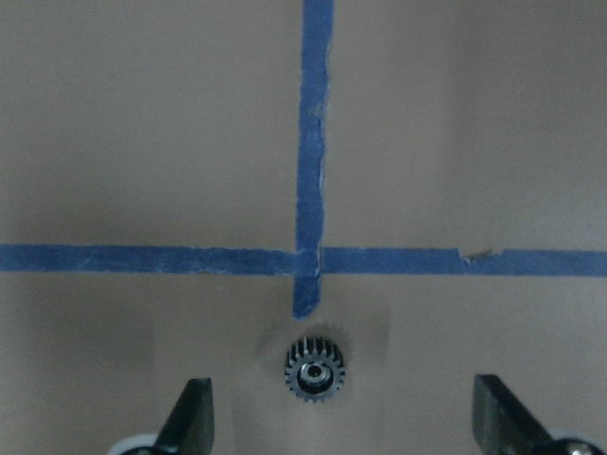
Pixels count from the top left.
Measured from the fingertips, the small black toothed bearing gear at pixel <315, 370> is 1.1 cm away.
